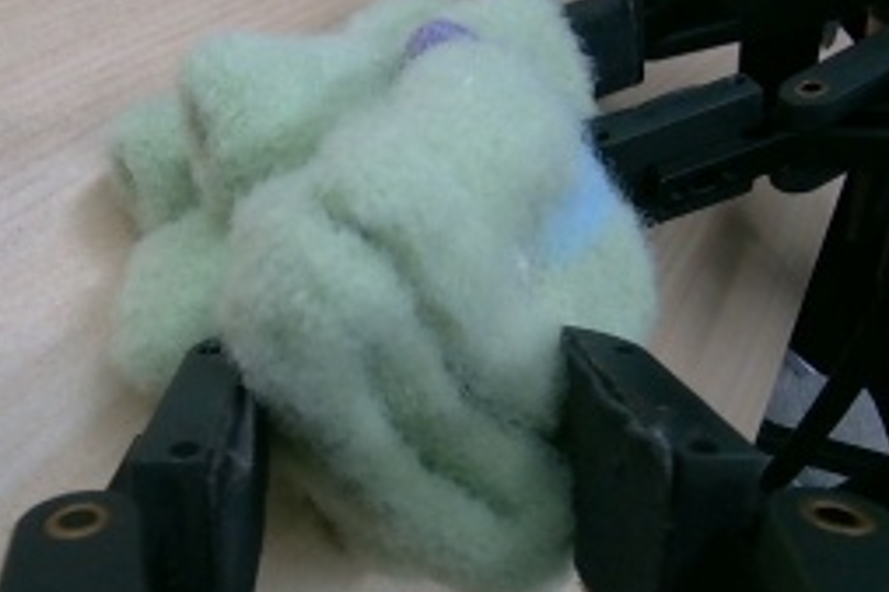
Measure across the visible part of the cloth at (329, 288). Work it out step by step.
True span ≈ 7.7 cm
Edge pixels: (120, 288), (656, 288)
Span in pixels = 656 - 120 = 536 px
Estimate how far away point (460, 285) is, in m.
0.09
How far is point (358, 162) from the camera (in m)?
0.08
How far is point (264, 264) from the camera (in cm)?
8.4
